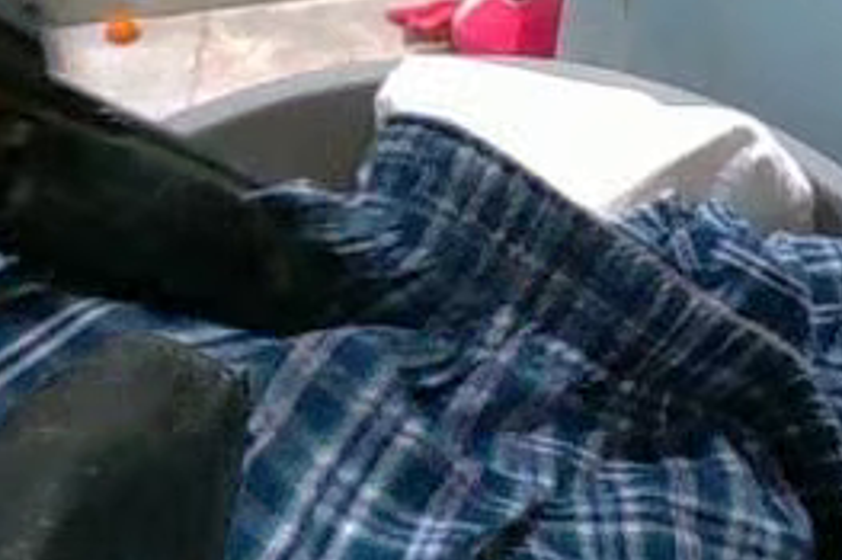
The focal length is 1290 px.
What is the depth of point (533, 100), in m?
0.394
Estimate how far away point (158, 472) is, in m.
0.084
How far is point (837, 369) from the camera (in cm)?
35.3
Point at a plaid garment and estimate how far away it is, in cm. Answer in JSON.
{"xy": [571, 468], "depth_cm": 30.7}
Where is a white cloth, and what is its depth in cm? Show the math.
Location: (622, 148)
Edge pixels: (376, 102), (812, 189)
Size in the image = sqrt((812 - 376)^2 + (189 - 102)^2) = 445 px
True size: about 14.0 cm
Depth = focal length * true size / size in the image = 1290 * 14.0 / 445 = 40.6 cm
